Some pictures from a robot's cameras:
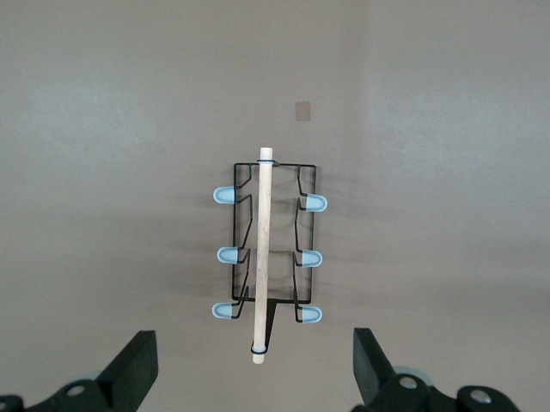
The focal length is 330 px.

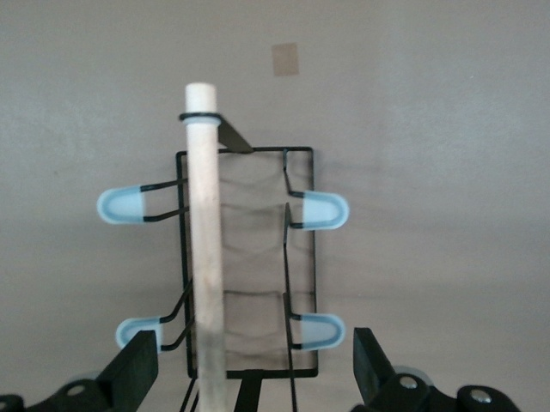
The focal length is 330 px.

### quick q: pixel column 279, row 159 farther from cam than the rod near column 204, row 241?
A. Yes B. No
A

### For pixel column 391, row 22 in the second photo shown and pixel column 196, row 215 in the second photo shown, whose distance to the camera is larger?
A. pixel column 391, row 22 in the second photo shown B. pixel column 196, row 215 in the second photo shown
A

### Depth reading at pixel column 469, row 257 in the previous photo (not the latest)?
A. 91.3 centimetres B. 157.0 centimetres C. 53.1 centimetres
C

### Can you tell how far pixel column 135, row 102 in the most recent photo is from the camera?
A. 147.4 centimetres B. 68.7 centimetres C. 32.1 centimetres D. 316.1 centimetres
C

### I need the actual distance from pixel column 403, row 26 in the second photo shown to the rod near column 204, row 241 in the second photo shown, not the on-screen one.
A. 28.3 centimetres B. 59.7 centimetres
A

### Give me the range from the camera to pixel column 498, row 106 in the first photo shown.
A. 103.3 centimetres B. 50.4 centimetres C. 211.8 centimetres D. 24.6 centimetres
B

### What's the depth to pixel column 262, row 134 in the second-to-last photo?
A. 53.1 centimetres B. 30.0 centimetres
A

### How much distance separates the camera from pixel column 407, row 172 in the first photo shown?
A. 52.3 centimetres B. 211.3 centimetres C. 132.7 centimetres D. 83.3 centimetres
A

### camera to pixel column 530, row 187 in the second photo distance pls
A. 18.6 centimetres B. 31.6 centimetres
B

